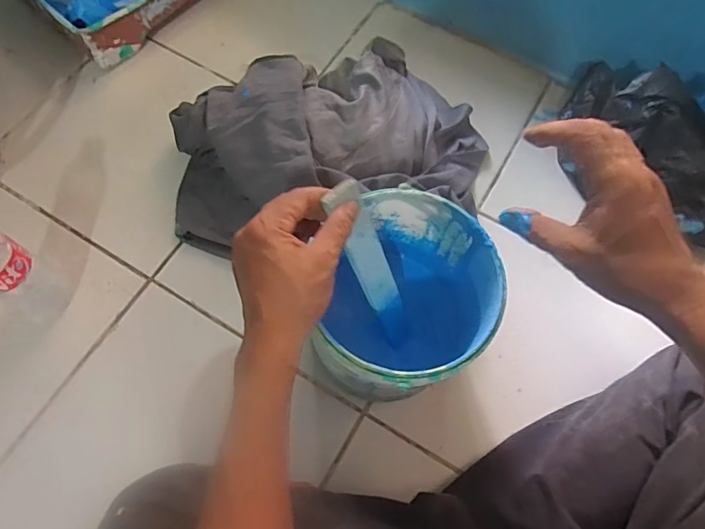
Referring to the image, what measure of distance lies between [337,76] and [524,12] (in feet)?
0.992

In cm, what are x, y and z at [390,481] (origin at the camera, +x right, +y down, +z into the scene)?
(4.1, 23.6, 49.8)

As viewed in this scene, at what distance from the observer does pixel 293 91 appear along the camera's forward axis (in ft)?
1.759

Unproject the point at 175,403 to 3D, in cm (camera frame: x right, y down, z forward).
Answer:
(-20.1, 15.7, 52.0)

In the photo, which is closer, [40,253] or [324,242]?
[324,242]

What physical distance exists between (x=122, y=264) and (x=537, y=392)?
1.744ft

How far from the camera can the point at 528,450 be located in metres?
0.495

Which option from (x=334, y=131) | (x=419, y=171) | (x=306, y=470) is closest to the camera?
(x=306, y=470)

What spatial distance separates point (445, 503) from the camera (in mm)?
457

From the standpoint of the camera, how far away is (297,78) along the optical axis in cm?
54.9

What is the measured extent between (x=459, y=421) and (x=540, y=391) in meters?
0.106

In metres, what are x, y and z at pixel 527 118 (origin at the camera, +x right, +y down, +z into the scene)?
(0.260, -0.217, 0.689)

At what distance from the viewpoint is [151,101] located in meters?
0.666

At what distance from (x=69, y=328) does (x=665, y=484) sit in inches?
25.04

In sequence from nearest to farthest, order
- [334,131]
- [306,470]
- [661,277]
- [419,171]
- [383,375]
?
[661,277]
[383,375]
[306,470]
[334,131]
[419,171]

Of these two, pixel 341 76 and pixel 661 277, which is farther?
pixel 341 76

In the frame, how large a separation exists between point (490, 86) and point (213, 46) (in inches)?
16.93

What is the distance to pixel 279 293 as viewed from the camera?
12.44 inches

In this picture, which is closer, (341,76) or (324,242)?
(324,242)

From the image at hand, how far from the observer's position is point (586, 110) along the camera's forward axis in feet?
2.032

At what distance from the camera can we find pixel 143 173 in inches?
24.59

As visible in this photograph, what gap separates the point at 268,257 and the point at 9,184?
50.3cm

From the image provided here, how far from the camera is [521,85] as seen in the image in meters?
0.715
